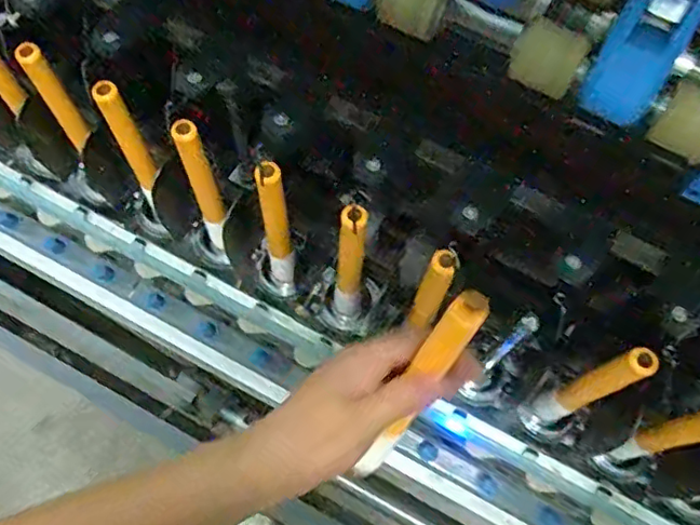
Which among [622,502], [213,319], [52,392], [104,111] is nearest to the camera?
[104,111]

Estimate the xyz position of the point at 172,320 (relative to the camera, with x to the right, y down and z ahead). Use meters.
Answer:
(-0.204, 0.066, 0.732)

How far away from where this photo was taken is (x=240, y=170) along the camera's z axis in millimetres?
532

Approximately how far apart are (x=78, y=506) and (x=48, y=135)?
0.36 m

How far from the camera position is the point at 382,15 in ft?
0.99

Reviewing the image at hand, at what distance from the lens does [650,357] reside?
1.314ft

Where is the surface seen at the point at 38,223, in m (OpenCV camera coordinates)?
(-0.370, -0.047, 0.757)

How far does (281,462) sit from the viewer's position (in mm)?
355

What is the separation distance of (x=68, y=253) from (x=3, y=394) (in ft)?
2.50

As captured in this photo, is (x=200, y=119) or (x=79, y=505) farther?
(x=200, y=119)

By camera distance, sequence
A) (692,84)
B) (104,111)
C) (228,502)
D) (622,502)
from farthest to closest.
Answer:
(622,502) > (104,111) > (228,502) > (692,84)

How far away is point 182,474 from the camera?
0.37 metres

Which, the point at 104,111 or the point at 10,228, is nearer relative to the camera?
the point at 104,111

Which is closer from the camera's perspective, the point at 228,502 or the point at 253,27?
the point at 228,502

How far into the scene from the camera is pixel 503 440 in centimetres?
56.8

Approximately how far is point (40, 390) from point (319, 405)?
47.66 inches

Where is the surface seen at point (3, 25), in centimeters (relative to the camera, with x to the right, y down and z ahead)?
(-24.3, -16.7, 44.9)

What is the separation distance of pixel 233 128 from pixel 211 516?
28.8cm

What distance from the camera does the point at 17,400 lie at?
1.35 meters

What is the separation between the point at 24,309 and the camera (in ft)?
4.32

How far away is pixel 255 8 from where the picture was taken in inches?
16.83

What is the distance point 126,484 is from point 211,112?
0.27 metres

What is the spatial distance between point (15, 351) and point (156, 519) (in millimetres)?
1143
